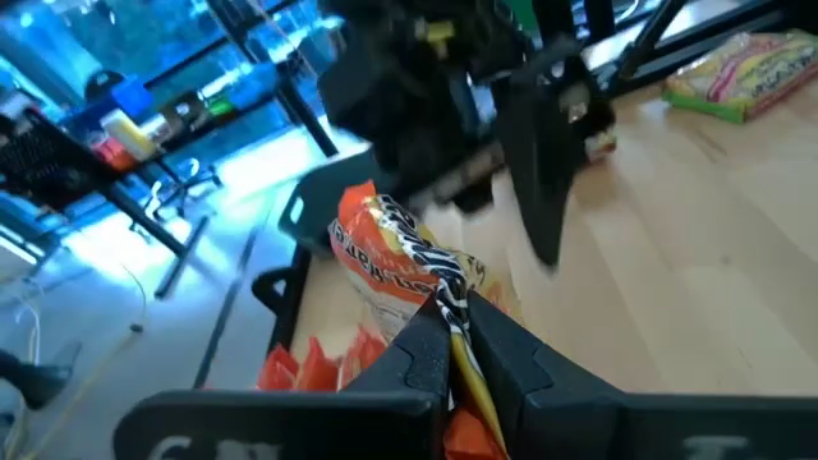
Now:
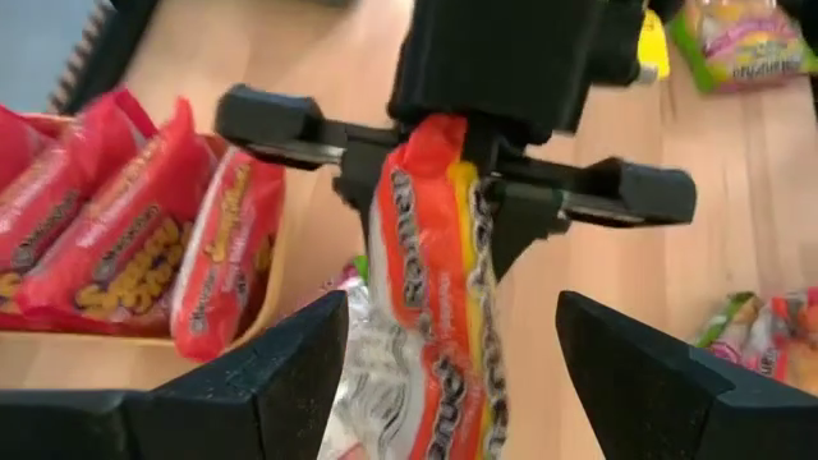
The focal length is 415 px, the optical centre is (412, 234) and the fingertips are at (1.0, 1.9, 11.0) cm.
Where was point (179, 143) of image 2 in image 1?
[315, 366]
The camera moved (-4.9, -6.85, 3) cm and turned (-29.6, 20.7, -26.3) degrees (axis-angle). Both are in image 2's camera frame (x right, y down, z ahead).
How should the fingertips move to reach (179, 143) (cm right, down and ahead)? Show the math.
Match in image 1: (315, 366)
Lens distortion: small
With the camera's turn undone = (315, 366) rotated by (29.6, -20.7, 26.3) degrees = (128, 47)
Parallax in y = 47 - 143 = -96 px
Pixels from centre = 47 - 234 = -187 px
Depth = (focal length × move down - pixels from centre × move ahead) / parallax = (415 × (-6.85) - (-187) × 3) / (-96) = (-2842.75 - (-561)) / (-96) = -2281.75 / (-96) = 23.8 cm
Right of the camera = (x - centre x) × depth / focal length = (179 - 412) × 23.8 / 415 = -13.4 cm
Down from the camera = (y - centre y) × depth / focal length = (143 - 234) × 23.8 / 415 = -5.2 cm
Offset = (right, down, depth) - fingertips = (-13.4, -5.2, 23.8) - (1.0, 1.9, 11.0) = (-14.4, -7.1, 12.8) cm
Between the fingers? no
